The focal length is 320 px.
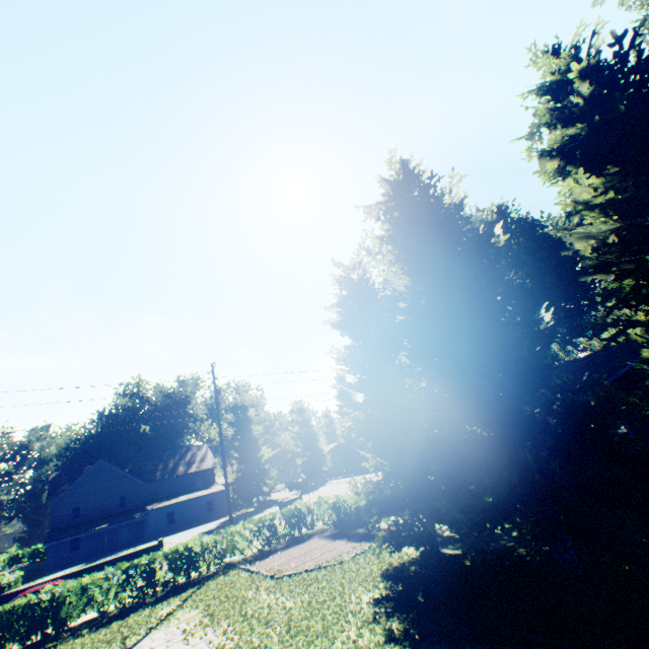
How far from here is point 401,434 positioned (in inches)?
469

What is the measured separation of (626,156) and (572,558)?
9.63 m

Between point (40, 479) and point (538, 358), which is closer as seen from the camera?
point (538, 358)

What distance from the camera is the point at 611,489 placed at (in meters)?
7.91

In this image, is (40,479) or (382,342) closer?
(382,342)

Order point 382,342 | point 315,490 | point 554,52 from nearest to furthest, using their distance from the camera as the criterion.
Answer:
point 554,52, point 382,342, point 315,490

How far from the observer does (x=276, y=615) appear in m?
9.88

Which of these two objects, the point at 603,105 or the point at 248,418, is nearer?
the point at 603,105

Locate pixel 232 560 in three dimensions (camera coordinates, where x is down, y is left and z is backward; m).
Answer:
(13.16, 5.12, -18.11)

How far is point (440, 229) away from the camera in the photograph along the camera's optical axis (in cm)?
1066

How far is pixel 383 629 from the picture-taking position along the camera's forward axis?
7.72 m

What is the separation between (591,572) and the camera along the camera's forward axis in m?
7.84

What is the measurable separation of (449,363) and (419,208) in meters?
5.54

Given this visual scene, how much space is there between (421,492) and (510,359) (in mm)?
5613

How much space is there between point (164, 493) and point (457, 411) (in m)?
61.6

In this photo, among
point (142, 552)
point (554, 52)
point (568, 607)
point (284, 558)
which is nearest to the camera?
point (568, 607)

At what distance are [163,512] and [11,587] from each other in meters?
19.1

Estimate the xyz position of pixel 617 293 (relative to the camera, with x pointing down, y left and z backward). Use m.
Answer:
(-0.65, -6.19, -6.87)

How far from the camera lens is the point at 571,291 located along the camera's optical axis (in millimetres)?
28359

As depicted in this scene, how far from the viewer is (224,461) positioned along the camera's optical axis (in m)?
20.9

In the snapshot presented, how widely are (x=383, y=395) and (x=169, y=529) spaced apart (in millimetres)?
43272

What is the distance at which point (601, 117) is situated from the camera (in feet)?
23.8

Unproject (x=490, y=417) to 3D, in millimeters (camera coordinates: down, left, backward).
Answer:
(2515, -4495, -8797)
